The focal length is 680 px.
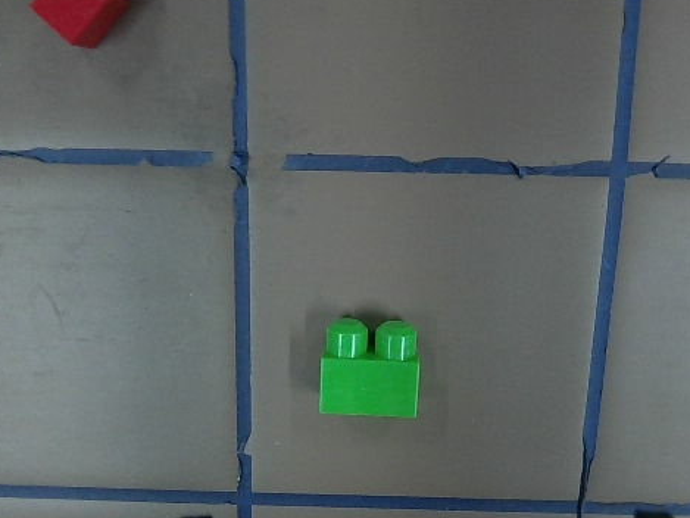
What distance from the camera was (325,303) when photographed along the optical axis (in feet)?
1.487

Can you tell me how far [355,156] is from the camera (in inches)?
17.02

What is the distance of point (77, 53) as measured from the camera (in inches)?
16.93

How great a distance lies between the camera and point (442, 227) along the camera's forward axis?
438 millimetres

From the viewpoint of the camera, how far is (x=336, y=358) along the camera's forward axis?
1.406 ft

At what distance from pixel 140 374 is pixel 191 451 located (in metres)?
0.066

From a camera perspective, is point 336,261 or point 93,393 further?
point 93,393

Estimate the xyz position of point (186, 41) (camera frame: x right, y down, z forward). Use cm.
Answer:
(-9.7, -13.2, 42.4)

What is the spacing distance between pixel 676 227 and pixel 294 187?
0.246m

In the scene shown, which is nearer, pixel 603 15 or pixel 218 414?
pixel 603 15

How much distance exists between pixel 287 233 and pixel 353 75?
10.8 centimetres

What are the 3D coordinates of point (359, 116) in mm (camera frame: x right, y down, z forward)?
(9, -89, 427)

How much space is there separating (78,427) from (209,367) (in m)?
0.106

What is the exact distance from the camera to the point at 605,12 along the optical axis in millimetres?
405

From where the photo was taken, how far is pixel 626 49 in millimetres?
409

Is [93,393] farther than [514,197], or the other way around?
[93,393]

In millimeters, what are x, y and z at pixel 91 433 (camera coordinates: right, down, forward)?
(-178, 123, 483)

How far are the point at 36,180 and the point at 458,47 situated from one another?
11.05 inches

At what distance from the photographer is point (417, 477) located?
475 millimetres

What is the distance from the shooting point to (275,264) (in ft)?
1.476

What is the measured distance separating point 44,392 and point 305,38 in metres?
0.298
